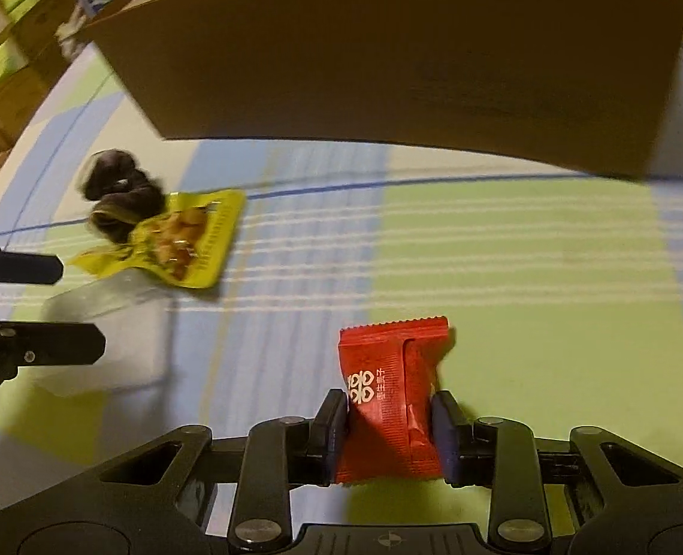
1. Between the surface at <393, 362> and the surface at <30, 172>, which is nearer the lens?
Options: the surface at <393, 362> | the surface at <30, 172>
the surface at <393, 362>
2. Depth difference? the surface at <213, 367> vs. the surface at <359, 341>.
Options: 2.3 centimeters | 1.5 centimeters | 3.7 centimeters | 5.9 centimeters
5.9 centimeters
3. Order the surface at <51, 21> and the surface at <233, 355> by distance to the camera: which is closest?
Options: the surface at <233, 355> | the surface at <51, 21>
the surface at <233, 355>
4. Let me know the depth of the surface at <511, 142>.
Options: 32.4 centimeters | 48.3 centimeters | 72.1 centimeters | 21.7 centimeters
21.7 centimeters
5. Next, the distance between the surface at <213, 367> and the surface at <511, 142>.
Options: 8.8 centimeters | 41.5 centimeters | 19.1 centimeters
19.1 centimeters
